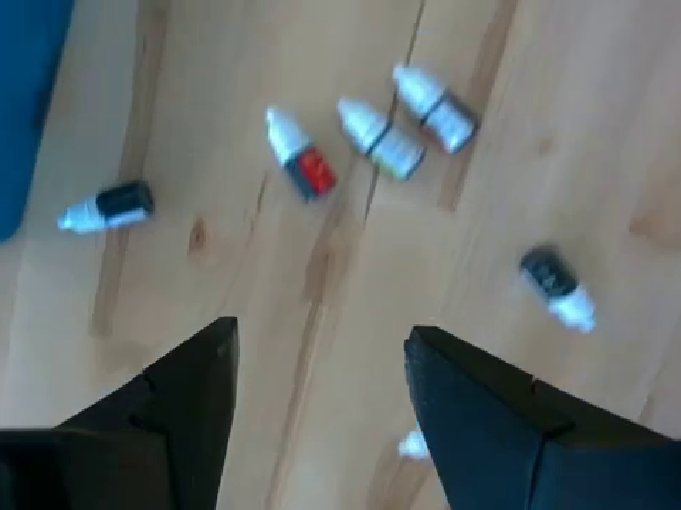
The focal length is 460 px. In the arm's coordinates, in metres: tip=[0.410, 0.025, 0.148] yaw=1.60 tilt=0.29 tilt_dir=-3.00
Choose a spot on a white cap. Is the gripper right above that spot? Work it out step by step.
White cap: at (419, 87)
Spot straight below the gripper: (311, 280)
Offset right in the image: about 0.050 m
Offset up in the image: about 0.093 m
Image right, in the arm's axes = (cos(yaw), sin(yaw)) = (cos(1.60), sin(1.60)) = (-0.029, 1.000)
Image up, in the arm's axes = (-sin(yaw), cos(yaw)) = (-1.000, -0.029)
Move = offset right * image right + offset up * image up = 0.050 * (-0.029, 1.000) + 0.093 * (-1.000, -0.029) = (-0.094, 0.047) m
Target = tip + move = (0.410, 0.025) + (-0.094, 0.047) = (0.316, 0.072) m
Distance to move = sqrt((-0.094)^2 + 0.047^2) = 0.105 m
Lined up (within 0.02 m)? 0.105 >= 0.02, so no
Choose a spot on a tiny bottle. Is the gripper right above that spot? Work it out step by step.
Tiny bottle: at (395, 150)
Spot straight below the gripper: (311, 280)
Offset right in the image: about 0.039 m
Offset up in the image: about 0.063 m
Image right, in the arm's axes = (cos(yaw), sin(yaw)) = (cos(1.60), sin(1.60)) = (-0.029, 1.000)
Image up, in the arm's axes = (-sin(yaw), cos(yaw)) = (-1.000, -0.029)
Move = offset right * image right + offset up * image up = 0.039 * (-0.029, 1.000) + 0.063 * (-1.000, -0.029) = (-0.064, 0.037) m
Target = tip + move = (0.410, 0.025) + (-0.064, 0.037) = (0.346, 0.062) m
Distance to move = sqrt((-0.064)^2 + 0.037^2) = 0.074 m
Lined up (within 0.02 m)? 0.074 >= 0.02, so no
